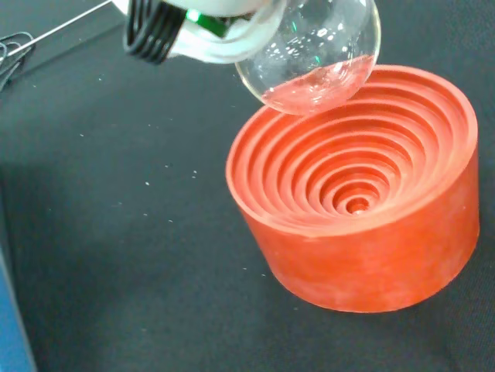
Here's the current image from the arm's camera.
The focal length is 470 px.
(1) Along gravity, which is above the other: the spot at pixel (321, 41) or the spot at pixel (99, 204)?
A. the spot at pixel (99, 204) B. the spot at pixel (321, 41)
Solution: B. the spot at pixel (321, 41)
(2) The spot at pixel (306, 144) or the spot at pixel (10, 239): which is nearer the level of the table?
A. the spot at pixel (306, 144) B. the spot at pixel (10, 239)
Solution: B. the spot at pixel (10, 239)
